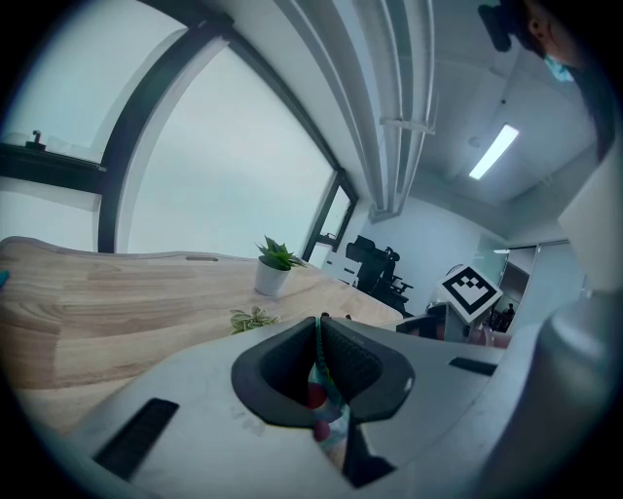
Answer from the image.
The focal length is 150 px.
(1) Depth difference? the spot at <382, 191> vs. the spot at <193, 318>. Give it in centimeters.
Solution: 197.7 cm
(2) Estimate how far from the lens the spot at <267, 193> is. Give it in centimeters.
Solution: 101.5 cm
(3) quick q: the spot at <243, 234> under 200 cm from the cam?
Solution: yes
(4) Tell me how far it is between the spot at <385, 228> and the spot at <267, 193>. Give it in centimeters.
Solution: 278.5 cm
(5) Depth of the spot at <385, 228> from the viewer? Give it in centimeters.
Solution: 302.0 cm
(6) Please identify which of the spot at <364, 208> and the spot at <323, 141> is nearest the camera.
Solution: the spot at <323, 141>
